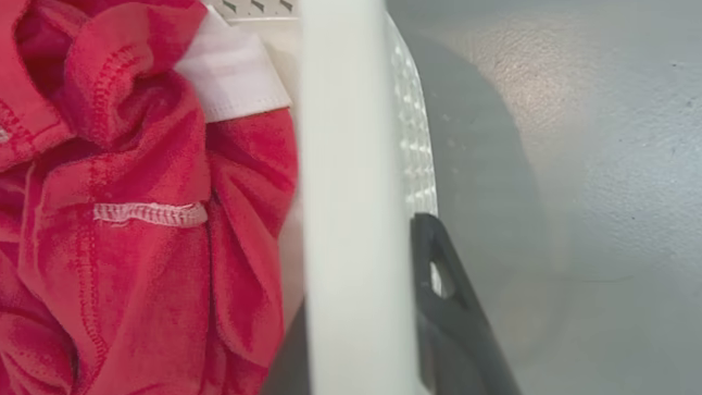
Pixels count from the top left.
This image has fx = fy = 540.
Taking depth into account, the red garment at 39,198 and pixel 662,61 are 21.0cm apart.
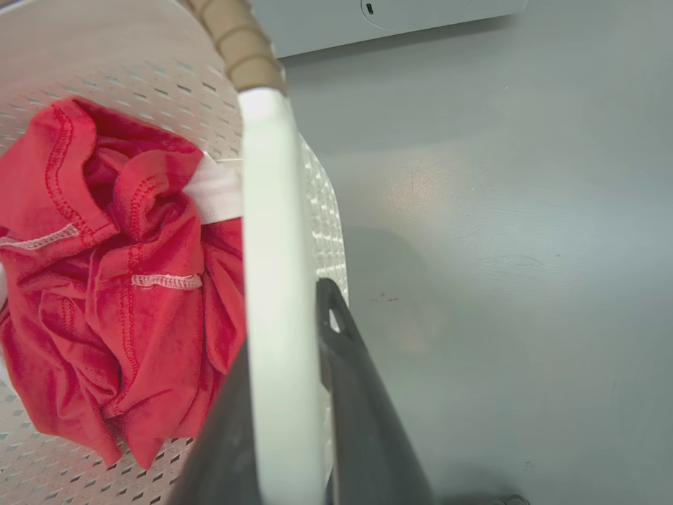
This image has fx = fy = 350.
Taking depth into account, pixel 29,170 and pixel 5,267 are 6.2cm apart.
